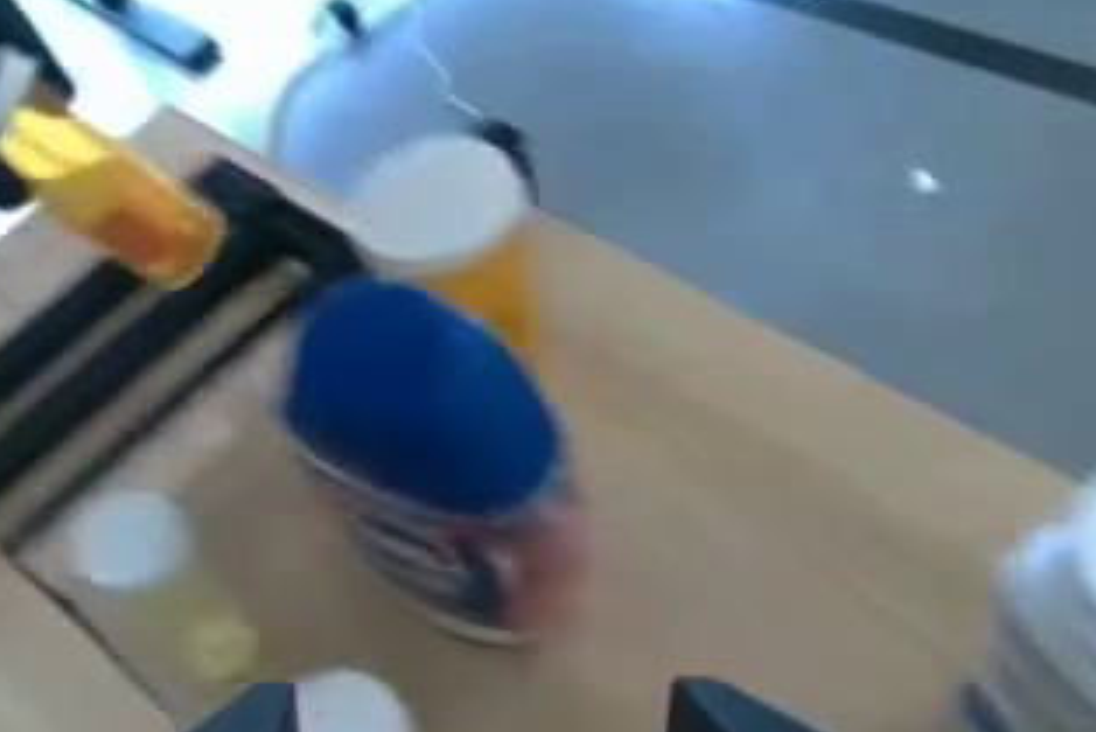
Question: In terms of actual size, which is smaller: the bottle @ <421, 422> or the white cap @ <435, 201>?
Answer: white cap

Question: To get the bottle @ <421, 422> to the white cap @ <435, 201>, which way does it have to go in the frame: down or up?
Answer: up

